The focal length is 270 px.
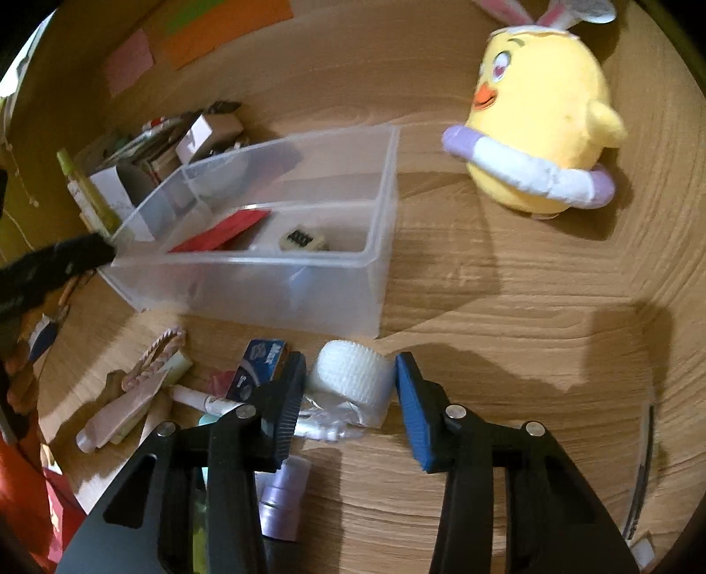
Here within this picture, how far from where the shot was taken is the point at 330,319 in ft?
0.506

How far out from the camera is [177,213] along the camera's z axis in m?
0.263

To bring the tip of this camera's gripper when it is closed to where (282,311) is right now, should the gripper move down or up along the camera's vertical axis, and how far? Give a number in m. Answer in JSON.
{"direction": "up", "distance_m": 0.026}

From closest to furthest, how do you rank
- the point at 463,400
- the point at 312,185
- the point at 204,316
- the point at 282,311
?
the point at 463,400 → the point at 282,311 → the point at 204,316 → the point at 312,185

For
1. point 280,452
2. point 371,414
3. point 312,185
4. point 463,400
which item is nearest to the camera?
point 280,452

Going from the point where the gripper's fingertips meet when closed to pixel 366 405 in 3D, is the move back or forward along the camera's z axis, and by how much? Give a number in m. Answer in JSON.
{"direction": "back", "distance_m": 0.029}

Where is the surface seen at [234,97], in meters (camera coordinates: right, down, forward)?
(-0.157, -0.271, 0.283)

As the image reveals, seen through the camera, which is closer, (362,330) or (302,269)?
(302,269)

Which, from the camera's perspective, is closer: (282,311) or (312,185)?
(282,311)

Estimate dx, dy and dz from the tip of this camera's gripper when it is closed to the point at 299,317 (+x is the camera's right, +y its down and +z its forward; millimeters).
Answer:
(-30, -22, 32)

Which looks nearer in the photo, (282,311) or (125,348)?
(282,311)

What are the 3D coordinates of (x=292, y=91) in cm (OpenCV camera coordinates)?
(-7.0, -25.5, 27.2)

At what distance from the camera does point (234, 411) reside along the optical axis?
75 mm

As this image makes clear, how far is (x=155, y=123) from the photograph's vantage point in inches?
11.71

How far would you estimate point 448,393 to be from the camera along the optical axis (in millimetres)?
133

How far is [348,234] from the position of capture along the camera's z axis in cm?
22.8

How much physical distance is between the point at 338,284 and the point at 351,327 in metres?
0.041

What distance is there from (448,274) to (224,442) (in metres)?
0.169

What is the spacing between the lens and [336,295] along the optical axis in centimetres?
13.2

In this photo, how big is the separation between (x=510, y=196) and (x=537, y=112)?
7.3 cm

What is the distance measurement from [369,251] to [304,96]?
0.294 m

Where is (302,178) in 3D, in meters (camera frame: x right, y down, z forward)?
(-0.045, -0.113, 0.250)

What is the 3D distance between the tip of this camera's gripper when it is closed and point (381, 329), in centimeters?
4.5

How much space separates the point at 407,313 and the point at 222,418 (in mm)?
127

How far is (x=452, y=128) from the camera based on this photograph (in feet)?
0.596

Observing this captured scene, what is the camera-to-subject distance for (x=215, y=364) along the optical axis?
0.173 m

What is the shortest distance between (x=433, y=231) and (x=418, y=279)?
5.4 centimetres
